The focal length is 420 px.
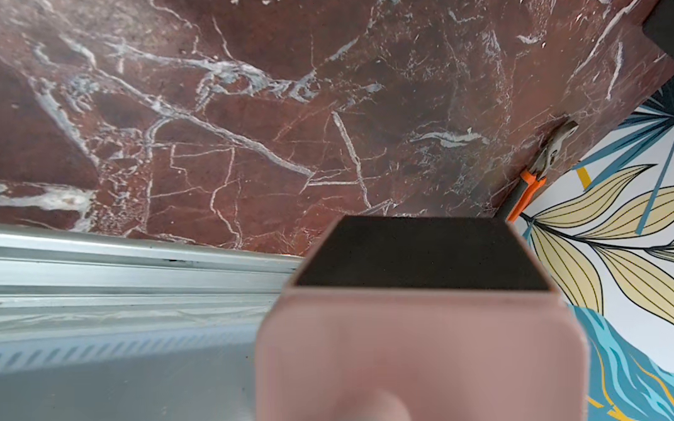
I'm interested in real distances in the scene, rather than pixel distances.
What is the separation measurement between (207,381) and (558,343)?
52.6 centimetres

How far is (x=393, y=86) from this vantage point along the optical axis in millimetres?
305

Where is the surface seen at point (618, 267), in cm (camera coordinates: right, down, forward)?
(47.3, 9.1, 64.5)

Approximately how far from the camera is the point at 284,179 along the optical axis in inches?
12.95

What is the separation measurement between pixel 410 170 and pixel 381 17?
0.586 feet

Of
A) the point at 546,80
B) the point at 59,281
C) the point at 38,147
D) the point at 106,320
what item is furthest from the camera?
the point at 546,80

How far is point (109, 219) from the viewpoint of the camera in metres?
0.28

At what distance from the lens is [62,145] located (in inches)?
9.19

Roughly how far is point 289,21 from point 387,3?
62 mm

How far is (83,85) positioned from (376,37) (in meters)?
0.15

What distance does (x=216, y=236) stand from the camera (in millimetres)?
345

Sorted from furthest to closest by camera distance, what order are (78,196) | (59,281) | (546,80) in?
(546,80) → (59,281) → (78,196)

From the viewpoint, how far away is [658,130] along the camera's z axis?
62.9cm

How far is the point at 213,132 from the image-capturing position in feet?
0.88

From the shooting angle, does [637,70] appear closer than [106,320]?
No

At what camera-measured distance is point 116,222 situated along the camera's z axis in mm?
289

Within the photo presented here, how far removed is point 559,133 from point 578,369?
0.52 m

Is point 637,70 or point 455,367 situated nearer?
point 455,367

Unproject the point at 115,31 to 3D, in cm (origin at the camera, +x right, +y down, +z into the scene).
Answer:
(-9.3, -7.4, 20.0)

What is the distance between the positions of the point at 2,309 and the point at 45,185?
0.10 metres

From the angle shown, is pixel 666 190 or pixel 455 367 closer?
pixel 455 367

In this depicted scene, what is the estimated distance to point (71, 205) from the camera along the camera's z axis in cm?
26.3

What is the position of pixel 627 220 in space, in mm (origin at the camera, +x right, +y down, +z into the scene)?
(493, 18, 644)
